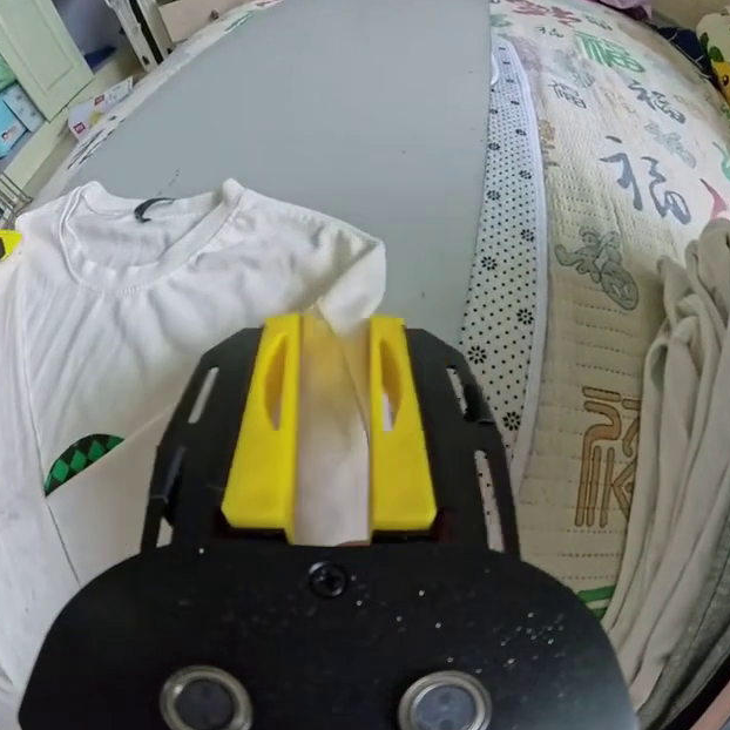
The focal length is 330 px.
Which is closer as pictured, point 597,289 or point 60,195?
point 597,289

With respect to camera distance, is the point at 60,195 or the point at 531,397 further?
the point at 60,195

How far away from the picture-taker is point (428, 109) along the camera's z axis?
0.299 m

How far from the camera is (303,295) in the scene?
228mm

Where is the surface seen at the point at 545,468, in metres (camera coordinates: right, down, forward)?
(0.121, 0.071, 0.200)

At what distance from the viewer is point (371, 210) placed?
0.254 meters

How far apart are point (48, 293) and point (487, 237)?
1.439 feet

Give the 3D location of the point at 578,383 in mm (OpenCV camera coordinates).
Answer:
(155, 17, 215)

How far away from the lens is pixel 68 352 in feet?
0.726

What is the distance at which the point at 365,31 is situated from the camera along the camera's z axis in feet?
1.273

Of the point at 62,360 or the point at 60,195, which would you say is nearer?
the point at 62,360

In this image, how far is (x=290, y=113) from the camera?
0.305m

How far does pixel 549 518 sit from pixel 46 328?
46.0 cm

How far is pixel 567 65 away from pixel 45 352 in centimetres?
88.0

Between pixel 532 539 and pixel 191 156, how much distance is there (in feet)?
1.554

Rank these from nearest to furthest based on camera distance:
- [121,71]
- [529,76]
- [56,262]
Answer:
1. [56,262]
2. [529,76]
3. [121,71]

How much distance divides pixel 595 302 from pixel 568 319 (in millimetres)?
36

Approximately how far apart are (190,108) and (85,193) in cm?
19.2

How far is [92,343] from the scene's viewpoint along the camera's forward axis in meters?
0.224

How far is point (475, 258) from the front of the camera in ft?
0.790

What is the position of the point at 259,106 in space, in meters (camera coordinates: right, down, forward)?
(-0.126, -0.320, 0.314)

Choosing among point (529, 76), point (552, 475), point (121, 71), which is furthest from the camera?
point (121, 71)

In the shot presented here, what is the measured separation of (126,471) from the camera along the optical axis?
7.45 inches
